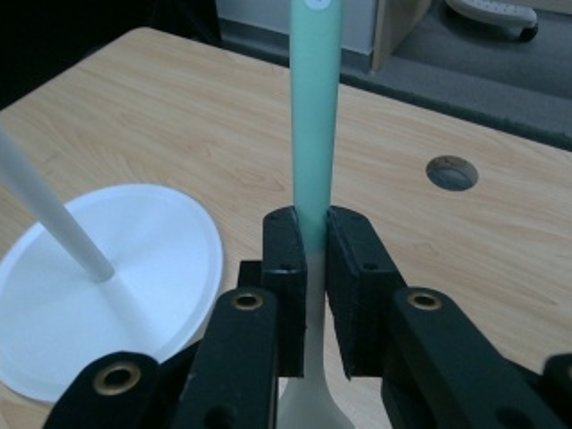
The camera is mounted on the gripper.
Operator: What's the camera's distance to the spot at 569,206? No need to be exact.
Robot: 36 cm.
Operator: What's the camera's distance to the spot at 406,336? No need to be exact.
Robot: 7 cm.
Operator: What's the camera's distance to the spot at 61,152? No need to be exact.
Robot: 45 cm.
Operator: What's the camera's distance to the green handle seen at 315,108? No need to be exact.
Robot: 8 cm.
